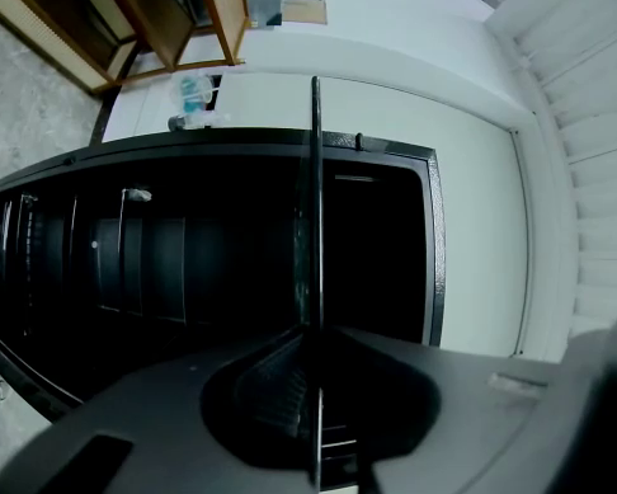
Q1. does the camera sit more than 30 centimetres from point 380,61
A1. Yes

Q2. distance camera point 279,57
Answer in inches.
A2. 25.5 inches

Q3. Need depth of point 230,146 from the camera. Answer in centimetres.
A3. 17.4 centimetres

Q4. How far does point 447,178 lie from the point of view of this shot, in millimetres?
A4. 839 millimetres

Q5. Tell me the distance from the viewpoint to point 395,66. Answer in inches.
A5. 26.2 inches

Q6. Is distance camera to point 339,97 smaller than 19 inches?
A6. No

